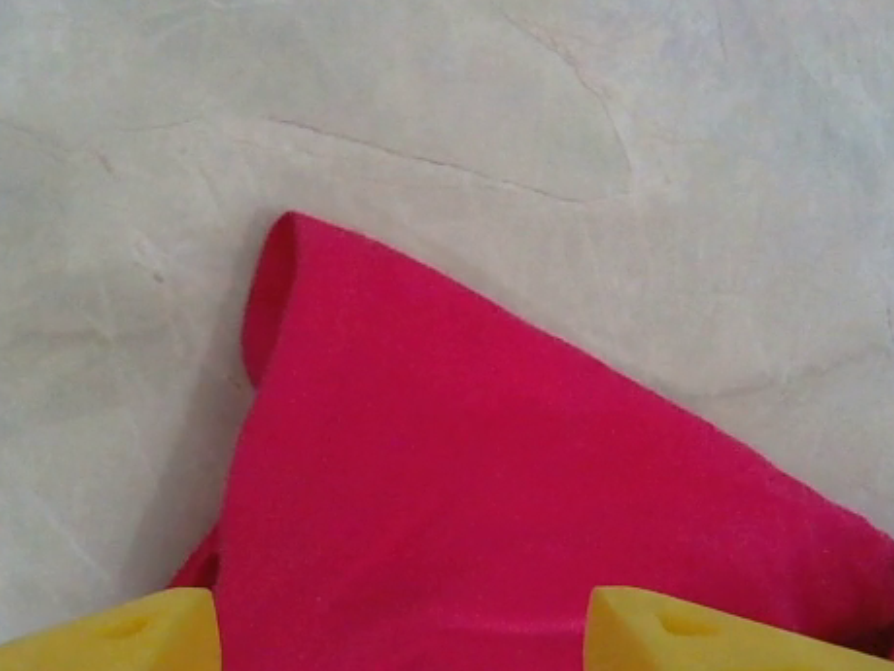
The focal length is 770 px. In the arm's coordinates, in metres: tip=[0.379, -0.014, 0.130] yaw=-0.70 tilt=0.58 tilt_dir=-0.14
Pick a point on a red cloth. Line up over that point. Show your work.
Red cloth: pixel (447, 471)
Where the gripper would land: (181, 423)
Error right in the picture ≈ 0.071 m
Error up in the picture ≈ -0.021 m
Picture right, in the arm's axes = (cos(yaw), sin(yaw)) = (cos(-0.70), sin(-0.70)) = (0.765, -0.644)
Picture up, in the arm's axes = (-sin(yaw), cos(yaw)) = (0.644, 0.765)
Move = error right · picture right + error up · picture up = 0.071 · (0.765, -0.644) + (-0.021) · (0.644, 0.765) = (0.041, -0.062) m
New position = tip + move = (0.379, -0.014) + (0.041, -0.062) = (0.420, -0.076) m
Distance to move = √(0.041² + (-0.062)²) = 0.074 m
Lined up before moving (within 0.02 m)? 0.074 ≥ 0.02, so no
